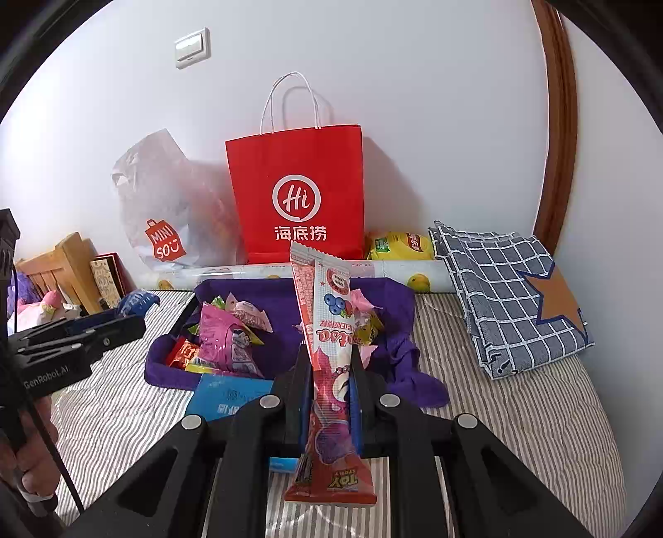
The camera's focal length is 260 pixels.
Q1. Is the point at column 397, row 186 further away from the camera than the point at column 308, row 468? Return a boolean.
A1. True

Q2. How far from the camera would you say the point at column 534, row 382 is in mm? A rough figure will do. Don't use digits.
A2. Two hundred forty-eight millimetres.

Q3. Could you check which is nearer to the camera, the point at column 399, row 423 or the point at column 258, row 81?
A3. The point at column 399, row 423.

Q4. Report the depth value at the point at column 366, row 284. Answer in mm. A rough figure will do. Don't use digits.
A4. Four hundred eleven millimetres.

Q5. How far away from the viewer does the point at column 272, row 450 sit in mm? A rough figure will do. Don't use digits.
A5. Sixty-five millimetres.

